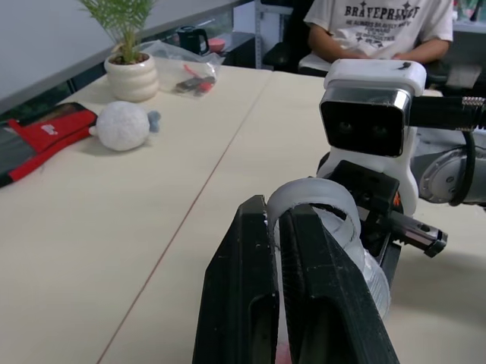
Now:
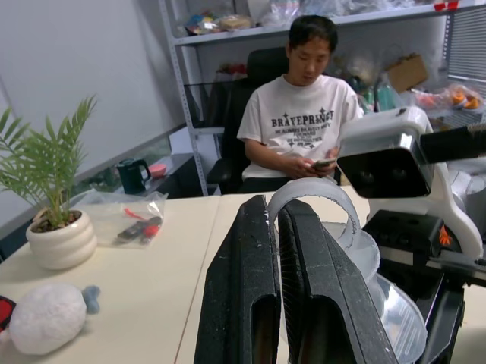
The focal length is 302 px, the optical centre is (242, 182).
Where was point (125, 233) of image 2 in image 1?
[183, 84]
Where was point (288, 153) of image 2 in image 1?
[352, 48]
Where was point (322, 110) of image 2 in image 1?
[406, 4]
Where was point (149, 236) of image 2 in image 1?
[202, 91]
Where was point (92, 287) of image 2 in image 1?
[155, 112]
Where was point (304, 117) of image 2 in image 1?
[383, 10]
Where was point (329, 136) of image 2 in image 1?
[404, 37]
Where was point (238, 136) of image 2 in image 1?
[305, 20]
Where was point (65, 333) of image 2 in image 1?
[134, 139]
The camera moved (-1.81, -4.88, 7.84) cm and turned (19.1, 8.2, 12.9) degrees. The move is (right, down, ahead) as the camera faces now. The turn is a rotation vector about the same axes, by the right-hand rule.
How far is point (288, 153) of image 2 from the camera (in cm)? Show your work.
In image 1: (352, 48)
Lens distortion: small
Without the rotation = (352, 48) rotated by (-19.1, -8.2, -12.9) degrees = (280, 145)
Shift in x = 280 - 288 = -8 px, too small to triangulate
Depth by eye ≈ 122.8 cm
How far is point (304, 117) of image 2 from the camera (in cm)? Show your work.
In image 1: (383, 10)
Lens distortion: small
Without the rotation = (383, 10) rotated by (-19.1, -8.2, -12.9) degrees = (295, 112)
Shift in x = 295 - 304 = -9 px, too small to triangulate
Depth by eye ≈ 119.0 cm
